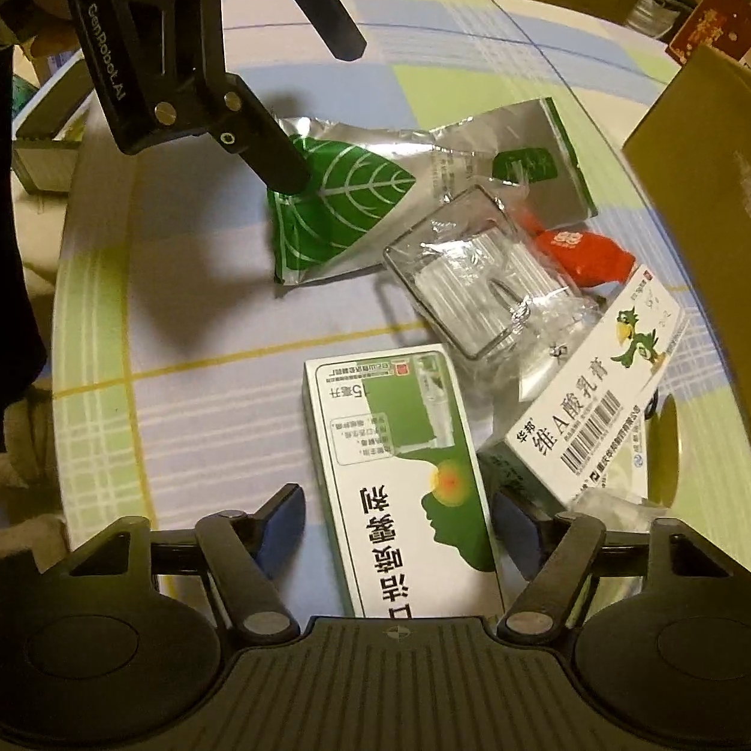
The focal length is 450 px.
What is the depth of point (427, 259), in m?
0.185
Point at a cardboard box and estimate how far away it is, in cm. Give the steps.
Location: (397, 468)
Opposite edges: (328, 506), (478, 472)
Size in the image = sqrt((478 - 328)^2 + (506 - 472)^2) = 154 px
True size ≈ 5.5 cm
Depth = focal length * true size / size in the image = 450 * 5.5 / 154 = 16.1 cm
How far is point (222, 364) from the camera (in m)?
0.174
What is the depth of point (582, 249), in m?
0.195
